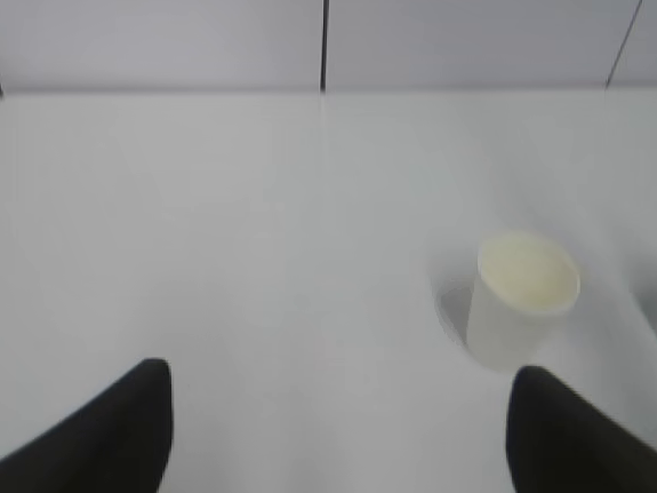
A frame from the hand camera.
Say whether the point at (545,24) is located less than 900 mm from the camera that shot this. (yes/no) yes
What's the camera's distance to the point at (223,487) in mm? It's 345 mm away.
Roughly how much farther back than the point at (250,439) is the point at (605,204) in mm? I'd say 176 mm.
